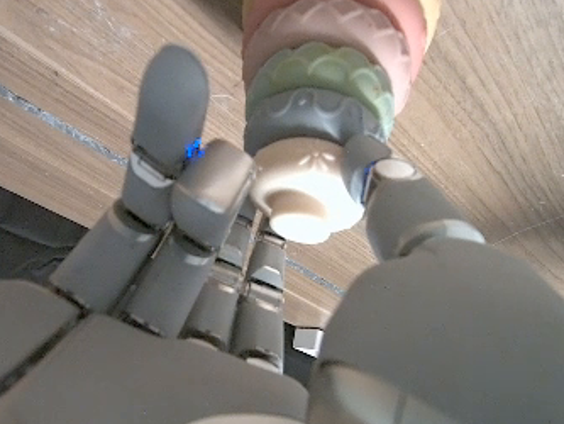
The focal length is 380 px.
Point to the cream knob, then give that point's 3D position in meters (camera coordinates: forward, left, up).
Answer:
(305, 190), at (0.137, -0.008, 0.006)

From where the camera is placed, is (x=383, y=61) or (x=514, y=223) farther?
(x=514, y=223)

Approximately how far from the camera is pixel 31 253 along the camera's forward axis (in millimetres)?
501

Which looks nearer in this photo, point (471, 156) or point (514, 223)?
point (471, 156)

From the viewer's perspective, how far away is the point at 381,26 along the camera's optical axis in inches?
6.11

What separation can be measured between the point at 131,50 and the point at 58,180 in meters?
0.27

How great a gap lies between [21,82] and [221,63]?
180 mm

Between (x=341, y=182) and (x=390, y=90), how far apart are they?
4.7 cm

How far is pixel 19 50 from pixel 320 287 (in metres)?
0.46

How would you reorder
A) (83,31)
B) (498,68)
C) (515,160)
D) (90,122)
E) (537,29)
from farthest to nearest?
(90,122) > (515,160) > (83,31) > (498,68) > (537,29)

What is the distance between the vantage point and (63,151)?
1.230ft

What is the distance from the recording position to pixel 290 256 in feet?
1.64

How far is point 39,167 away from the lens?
416mm

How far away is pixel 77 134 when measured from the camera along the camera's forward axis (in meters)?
0.34

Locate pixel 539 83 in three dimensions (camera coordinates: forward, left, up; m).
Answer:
(0.223, -0.132, 0.060)

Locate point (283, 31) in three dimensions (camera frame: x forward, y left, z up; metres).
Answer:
(0.157, 0.001, 0.065)

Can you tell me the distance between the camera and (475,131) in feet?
0.85

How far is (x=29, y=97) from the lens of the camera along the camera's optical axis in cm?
30.8
